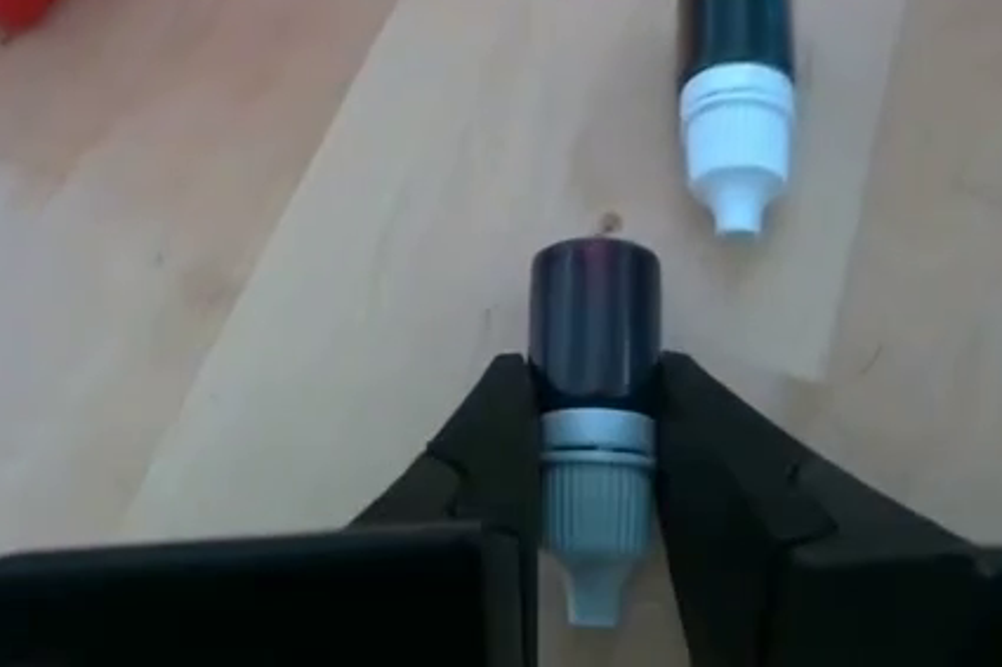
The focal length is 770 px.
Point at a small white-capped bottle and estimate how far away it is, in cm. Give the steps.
Location: (736, 86)
Opposite edges: (680, 93), (793, 93)
Size in pixels = 793 - 680 = 113 px
Real size: about 1.7 cm
Depth = focal length * real size / size in pixels = 770 * 1.7 / 113 = 11.6 cm
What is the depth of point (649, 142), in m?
0.13
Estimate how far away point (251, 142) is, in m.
0.14
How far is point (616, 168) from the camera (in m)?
0.13
